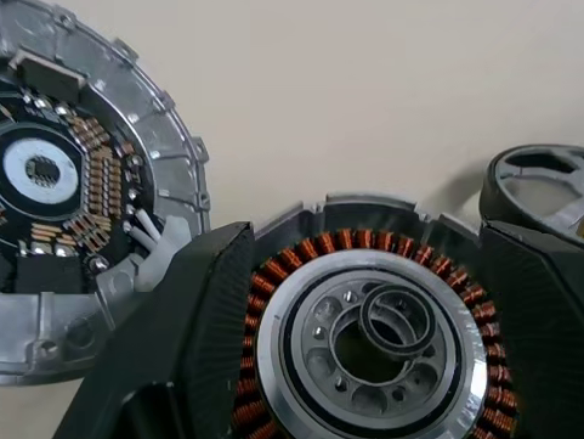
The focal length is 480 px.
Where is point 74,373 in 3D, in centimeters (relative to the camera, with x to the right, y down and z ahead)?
(-4.0, 2.8, 9.2)

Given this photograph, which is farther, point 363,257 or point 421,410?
point 363,257

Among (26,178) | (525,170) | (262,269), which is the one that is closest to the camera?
(26,178)

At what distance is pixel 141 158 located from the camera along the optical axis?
0.127 meters

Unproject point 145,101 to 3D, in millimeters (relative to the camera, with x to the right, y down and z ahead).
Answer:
(-40, -32, 132)

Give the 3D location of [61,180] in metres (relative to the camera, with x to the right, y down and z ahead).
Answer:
(-0.051, -0.009, 0.109)

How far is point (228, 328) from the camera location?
0.094m

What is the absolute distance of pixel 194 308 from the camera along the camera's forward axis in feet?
0.245

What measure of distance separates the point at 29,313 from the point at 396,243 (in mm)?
94

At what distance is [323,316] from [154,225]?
4.8cm

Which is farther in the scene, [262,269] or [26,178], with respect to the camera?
[262,269]

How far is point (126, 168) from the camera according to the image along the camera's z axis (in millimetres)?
124

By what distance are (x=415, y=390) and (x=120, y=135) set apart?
0.098 metres

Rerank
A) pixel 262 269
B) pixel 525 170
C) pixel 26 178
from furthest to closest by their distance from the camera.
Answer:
pixel 525 170, pixel 262 269, pixel 26 178

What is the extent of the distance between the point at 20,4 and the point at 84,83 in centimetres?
2.1

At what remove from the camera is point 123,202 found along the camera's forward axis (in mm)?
119

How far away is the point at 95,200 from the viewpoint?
4.47 inches

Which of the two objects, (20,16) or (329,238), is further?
(329,238)

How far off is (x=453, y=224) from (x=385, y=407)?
5.6 centimetres

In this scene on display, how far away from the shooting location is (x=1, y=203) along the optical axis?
0.098m

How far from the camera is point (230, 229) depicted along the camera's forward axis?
0.111 meters

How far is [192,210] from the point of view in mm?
131
